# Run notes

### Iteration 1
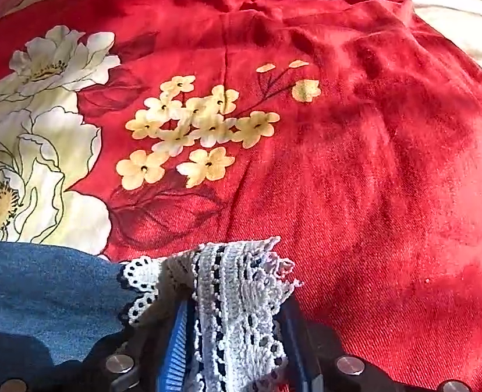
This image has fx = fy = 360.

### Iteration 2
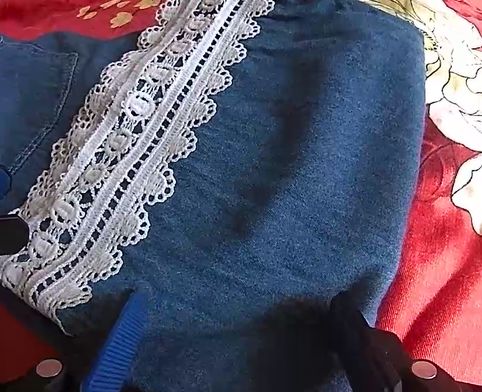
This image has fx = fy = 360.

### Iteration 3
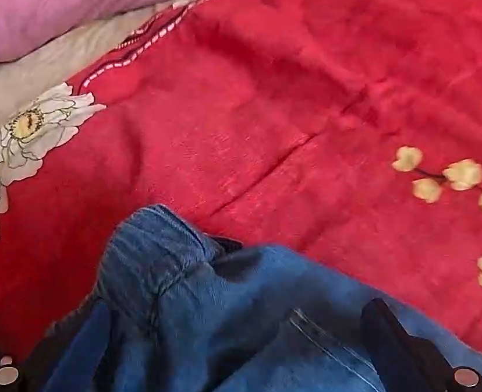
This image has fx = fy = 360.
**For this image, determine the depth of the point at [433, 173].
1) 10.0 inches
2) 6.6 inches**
2

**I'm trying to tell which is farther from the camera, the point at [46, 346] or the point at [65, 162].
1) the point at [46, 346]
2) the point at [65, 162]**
2

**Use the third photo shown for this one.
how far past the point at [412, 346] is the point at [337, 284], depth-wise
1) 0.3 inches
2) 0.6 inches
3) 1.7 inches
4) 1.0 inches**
3

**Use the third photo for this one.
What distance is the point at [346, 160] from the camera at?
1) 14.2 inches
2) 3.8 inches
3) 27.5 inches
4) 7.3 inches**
4

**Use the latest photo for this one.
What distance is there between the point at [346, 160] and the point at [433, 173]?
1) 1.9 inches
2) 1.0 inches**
1

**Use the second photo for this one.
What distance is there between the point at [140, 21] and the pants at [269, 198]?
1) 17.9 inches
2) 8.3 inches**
2

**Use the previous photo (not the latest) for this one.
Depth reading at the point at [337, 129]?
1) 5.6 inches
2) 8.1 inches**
1

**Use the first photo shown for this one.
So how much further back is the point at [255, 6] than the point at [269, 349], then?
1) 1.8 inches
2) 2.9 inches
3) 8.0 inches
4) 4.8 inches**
3

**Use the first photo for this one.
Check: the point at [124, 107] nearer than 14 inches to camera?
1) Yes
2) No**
1

